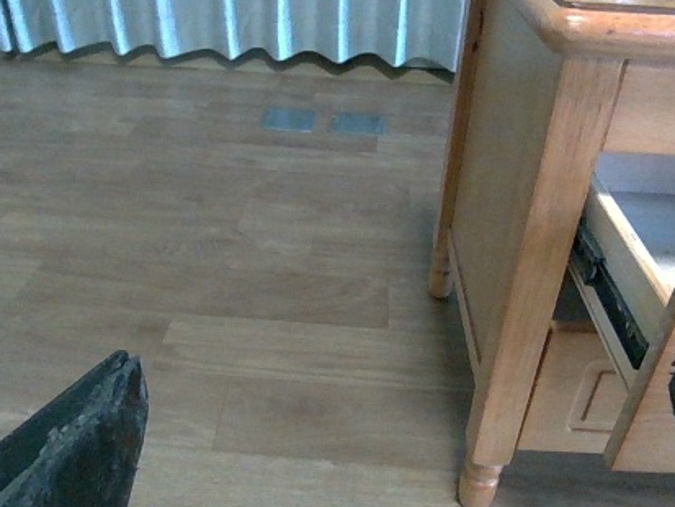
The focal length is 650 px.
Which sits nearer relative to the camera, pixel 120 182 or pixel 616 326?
pixel 616 326

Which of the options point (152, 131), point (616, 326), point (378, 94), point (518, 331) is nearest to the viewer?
point (616, 326)

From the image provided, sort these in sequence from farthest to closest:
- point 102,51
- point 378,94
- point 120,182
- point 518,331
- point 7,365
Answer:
point 102,51, point 378,94, point 120,182, point 7,365, point 518,331

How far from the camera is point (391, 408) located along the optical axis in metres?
0.795

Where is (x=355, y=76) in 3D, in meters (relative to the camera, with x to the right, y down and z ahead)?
(0.050, -0.491, 1.799)

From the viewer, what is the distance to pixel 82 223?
1121 mm

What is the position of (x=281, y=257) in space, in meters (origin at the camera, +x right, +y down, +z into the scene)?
(-0.090, 0.007, 1.060)

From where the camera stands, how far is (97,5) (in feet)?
5.826

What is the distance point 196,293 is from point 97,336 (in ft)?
0.508

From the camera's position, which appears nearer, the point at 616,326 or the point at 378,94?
the point at 616,326

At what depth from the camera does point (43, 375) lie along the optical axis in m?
0.823

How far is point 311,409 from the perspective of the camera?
789 mm

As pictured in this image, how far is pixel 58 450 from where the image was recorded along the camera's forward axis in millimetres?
74

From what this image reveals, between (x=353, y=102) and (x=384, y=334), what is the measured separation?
88.5 cm

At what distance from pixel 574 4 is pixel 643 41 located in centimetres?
4.5

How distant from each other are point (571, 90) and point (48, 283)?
2.729 feet

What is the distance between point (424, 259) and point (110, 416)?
1.001m

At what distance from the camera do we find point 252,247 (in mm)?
1079

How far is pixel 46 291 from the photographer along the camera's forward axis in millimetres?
960

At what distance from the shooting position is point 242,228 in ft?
3.696

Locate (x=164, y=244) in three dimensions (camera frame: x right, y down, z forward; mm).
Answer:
(-286, -15, 1078)

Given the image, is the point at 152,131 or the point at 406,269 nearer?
the point at 406,269

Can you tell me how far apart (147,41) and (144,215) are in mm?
892
